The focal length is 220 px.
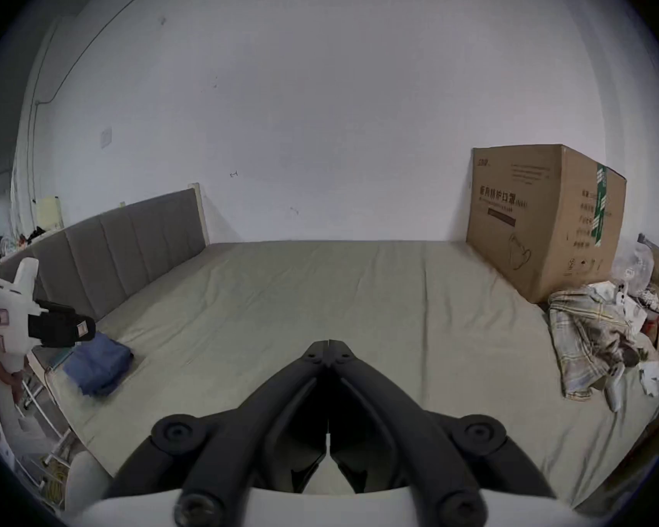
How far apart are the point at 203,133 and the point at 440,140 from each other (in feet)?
4.199

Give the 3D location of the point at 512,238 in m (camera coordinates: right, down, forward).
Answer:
(0.680, -0.082, 0.623)

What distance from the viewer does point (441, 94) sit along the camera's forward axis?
2.444 feet

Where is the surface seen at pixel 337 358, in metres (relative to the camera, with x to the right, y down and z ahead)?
(0.003, 0.042, 0.091)

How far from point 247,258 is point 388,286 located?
638mm

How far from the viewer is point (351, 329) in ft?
1.688

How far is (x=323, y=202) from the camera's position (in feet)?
3.505

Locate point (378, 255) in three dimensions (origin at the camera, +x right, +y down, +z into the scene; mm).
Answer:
(209, -35, 920)

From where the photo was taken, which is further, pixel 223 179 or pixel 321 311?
pixel 223 179

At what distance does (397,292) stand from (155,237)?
1.043 metres

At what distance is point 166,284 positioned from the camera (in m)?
0.750

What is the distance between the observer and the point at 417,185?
965 mm

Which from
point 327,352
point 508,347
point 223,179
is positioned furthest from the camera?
point 223,179

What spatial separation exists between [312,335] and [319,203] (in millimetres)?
742

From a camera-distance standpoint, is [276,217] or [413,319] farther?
[276,217]

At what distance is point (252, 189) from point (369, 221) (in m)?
0.642

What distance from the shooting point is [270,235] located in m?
1.184

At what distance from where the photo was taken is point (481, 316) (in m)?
0.496

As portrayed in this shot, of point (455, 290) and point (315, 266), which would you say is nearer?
point (455, 290)

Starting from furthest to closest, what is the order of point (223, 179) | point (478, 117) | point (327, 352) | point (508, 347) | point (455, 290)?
point (223, 179) → point (478, 117) → point (455, 290) → point (508, 347) → point (327, 352)

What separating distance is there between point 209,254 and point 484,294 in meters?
1.235

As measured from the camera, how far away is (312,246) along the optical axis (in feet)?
3.509

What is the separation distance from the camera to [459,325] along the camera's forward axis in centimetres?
48.0
